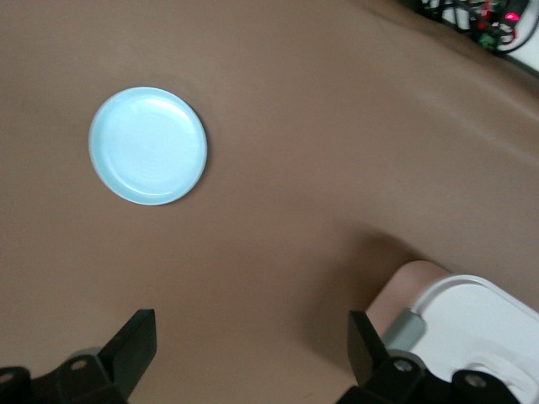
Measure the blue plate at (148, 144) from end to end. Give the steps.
True size ≈ 18.9 cm
Edges: (88, 146), (206, 146)
Size in pixels = 206 − 88 = 118 px
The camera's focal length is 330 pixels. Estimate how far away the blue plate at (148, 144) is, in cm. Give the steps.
Distance = focal length × true size ÷ size in pixels = 330 × 18.9 ÷ 118 = 52.9 cm
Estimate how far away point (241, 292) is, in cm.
57.8
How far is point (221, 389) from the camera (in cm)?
61.1
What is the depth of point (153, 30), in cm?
50.5
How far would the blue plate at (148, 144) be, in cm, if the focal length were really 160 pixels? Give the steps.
Distance = focal length × true size ÷ size in pixels = 160 × 18.9 ÷ 118 = 25.6 cm
